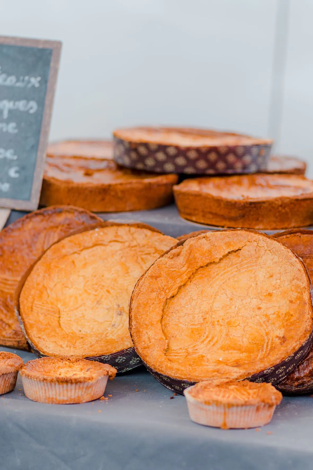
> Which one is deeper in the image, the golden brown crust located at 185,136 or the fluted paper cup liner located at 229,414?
the golden brown crust
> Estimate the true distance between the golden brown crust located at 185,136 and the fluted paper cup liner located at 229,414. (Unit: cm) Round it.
~53 cm
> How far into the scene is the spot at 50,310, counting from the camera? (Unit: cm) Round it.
~83 cm
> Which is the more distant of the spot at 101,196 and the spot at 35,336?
the spot at 101,196
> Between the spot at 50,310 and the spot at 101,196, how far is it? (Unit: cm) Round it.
~20 cm
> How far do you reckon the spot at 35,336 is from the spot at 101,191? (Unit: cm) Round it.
~24 cm
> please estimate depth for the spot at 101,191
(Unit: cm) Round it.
~97 cm
